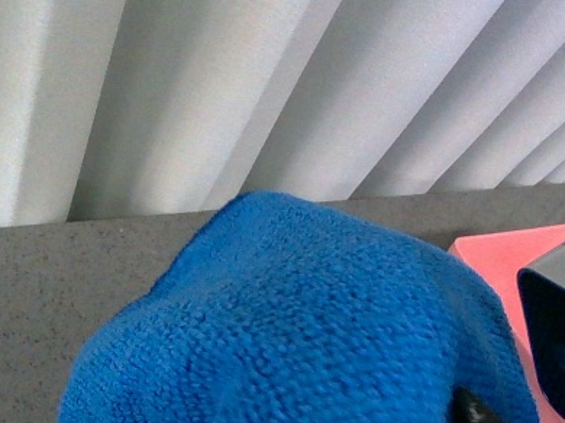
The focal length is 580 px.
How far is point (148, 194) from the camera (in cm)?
52.1
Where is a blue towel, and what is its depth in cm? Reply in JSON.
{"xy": [281, 374], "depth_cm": 7.5}
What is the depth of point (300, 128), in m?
0.56
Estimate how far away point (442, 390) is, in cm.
8.4
